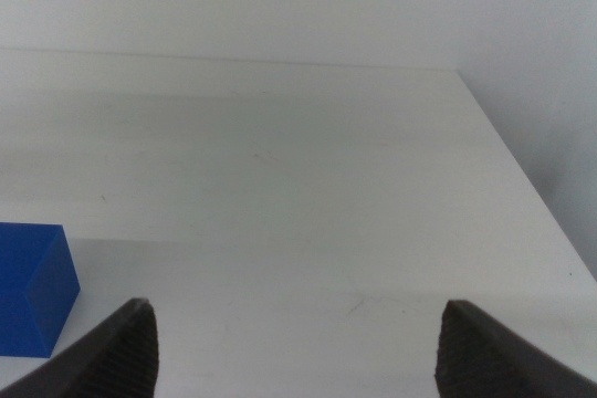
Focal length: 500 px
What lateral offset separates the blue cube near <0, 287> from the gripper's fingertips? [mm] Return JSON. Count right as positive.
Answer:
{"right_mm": -137}
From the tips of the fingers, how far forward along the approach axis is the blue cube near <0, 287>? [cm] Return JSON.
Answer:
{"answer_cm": 10.9}
